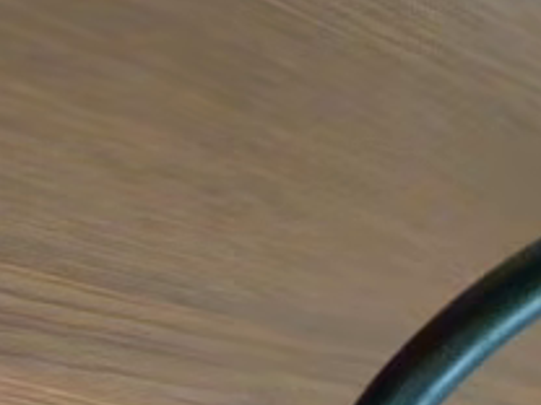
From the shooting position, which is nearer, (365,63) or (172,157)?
(172,157)

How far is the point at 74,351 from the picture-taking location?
0.310 metres

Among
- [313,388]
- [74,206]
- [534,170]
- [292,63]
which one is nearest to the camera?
[74,206]

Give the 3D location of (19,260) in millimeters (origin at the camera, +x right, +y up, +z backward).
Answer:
(-90, -22, -309)

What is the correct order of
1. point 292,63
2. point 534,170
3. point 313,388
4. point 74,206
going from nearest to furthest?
point 74,206
point 313,388
point 292,63
point 534,170

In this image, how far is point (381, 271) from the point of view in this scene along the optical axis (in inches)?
14.31

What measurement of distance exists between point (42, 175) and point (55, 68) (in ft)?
0.136

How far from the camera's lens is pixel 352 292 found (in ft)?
1.169

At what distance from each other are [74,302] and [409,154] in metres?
0.161

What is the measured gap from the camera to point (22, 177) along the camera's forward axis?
0.316 meters

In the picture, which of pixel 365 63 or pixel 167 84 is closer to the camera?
pixel 167 84

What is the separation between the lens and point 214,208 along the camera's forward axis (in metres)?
0.341

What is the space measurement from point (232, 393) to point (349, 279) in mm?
71

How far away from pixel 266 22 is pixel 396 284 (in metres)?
0.125

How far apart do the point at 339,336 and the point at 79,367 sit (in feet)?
0.351

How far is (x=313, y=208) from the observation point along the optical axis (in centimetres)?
35.7

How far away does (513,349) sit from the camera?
382mm

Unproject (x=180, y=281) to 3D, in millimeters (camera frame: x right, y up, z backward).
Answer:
(-34, -31, -330)

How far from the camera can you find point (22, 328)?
0.305 m

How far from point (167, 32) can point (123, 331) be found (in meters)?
0.121

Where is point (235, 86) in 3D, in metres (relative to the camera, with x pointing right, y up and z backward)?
(-0.014, 0.047, -0.354)

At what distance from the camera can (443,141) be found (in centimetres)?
38.9
